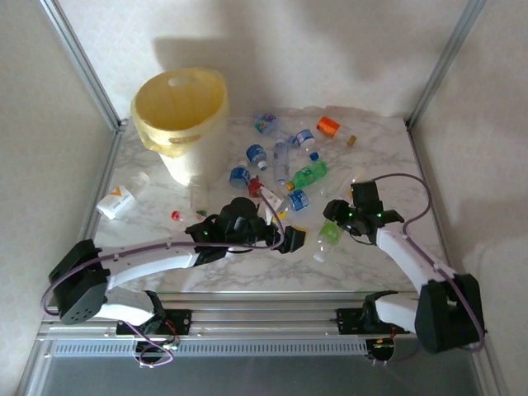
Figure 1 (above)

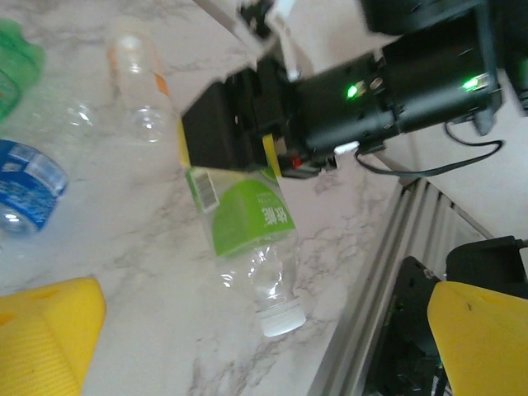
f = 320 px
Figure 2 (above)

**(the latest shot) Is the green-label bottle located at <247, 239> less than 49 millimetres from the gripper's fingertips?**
no

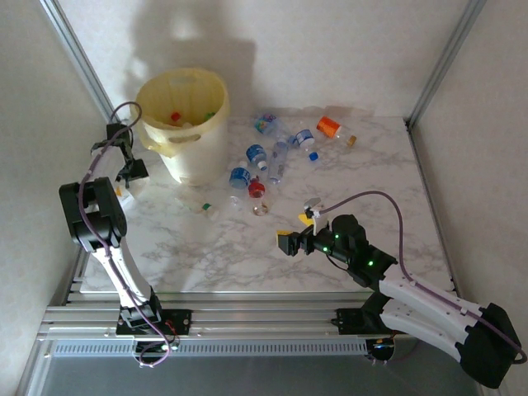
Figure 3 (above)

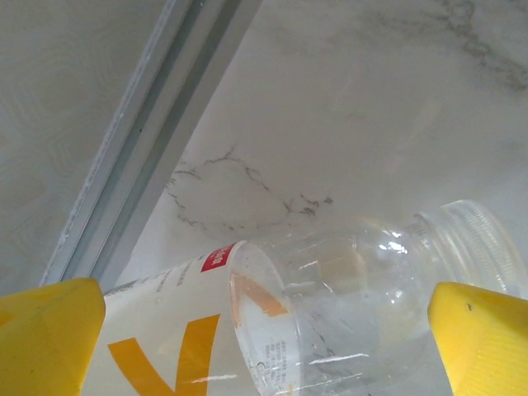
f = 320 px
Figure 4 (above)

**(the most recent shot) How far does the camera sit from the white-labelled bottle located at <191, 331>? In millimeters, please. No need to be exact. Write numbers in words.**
one hundred six millimetres

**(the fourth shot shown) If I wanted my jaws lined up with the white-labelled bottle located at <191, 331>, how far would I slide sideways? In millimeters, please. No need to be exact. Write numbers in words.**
left twenty-five millimetres

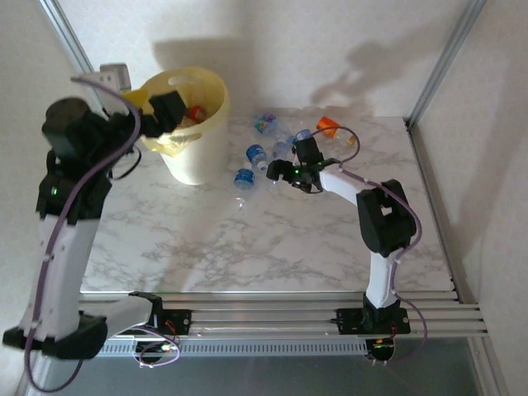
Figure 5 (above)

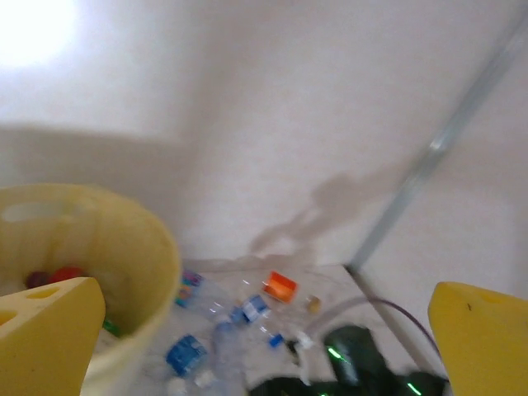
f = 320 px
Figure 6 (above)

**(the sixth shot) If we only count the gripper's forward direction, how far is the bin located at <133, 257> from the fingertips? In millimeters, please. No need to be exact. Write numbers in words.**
two hundred eighty-four millimetres

